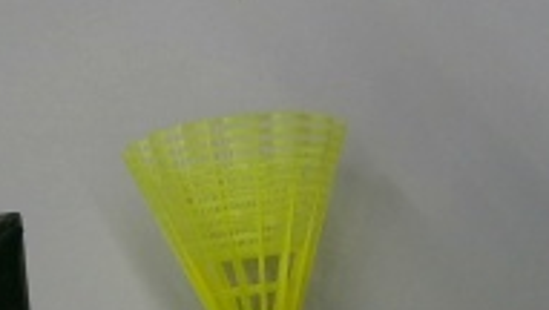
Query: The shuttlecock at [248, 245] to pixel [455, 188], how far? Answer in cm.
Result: About 8.2 centimetres
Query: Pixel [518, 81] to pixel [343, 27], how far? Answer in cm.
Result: About 6.7 centimetres
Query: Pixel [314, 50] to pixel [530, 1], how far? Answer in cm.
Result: About 8.6 centimetres
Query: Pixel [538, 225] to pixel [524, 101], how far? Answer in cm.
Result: About 4.7 centimetres
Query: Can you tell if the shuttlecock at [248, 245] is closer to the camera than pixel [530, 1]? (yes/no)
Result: Yes
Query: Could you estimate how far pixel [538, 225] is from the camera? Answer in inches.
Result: About 7.8 inches
